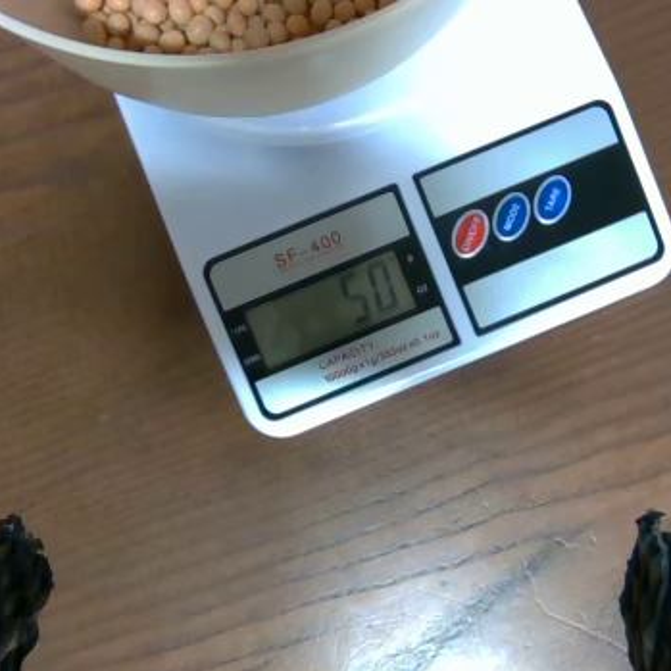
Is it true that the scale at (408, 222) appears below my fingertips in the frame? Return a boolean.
false
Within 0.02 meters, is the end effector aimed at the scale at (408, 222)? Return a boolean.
false
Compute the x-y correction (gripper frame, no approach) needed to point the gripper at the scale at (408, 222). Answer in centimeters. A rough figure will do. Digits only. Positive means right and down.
[2, -2]
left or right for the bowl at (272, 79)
left
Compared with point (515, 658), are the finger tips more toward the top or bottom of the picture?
top
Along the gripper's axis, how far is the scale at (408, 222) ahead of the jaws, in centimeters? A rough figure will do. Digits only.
12
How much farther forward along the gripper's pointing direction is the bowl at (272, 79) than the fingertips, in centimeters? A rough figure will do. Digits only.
7
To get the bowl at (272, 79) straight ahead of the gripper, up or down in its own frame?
up
